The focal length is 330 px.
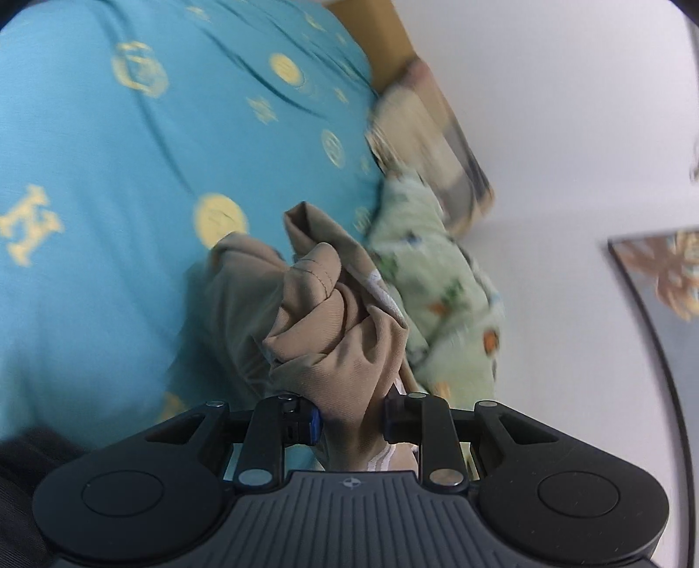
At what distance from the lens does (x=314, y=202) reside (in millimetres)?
523

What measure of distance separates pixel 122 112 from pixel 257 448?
313mm

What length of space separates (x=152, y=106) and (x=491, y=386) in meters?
0.732

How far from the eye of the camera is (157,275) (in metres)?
0.243

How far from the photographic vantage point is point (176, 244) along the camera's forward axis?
0.263 m

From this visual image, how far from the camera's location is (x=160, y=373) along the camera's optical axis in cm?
23.5

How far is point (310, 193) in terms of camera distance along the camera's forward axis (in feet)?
1.672

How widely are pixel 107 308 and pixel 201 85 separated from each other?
10.94 inches

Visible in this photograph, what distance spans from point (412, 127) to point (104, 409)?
1001 mm

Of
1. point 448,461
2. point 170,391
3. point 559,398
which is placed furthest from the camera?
point 559,398

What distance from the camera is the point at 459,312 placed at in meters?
0.609

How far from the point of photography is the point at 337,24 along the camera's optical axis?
0.705 m

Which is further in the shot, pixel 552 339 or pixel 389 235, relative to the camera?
pixel 552 339

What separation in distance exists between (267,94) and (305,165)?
5.49 inches

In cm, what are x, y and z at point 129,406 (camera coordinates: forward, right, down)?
(20.1, -17.5, 8.1)

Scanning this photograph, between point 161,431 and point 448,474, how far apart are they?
0.075 meters

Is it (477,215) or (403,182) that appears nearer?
(403,182)

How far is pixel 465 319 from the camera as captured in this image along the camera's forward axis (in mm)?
601

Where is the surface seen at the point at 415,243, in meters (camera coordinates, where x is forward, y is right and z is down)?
(0.645, 0.127, -0.121)

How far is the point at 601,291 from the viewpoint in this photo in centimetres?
86.7

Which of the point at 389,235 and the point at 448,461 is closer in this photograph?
the point at 448,461

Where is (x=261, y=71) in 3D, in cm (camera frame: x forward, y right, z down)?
(39.5, -14.1, -35.8)

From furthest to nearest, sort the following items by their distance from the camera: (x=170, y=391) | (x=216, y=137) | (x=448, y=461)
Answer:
(x=216, y=137), (x=170, y=391), (x=448, y=461)
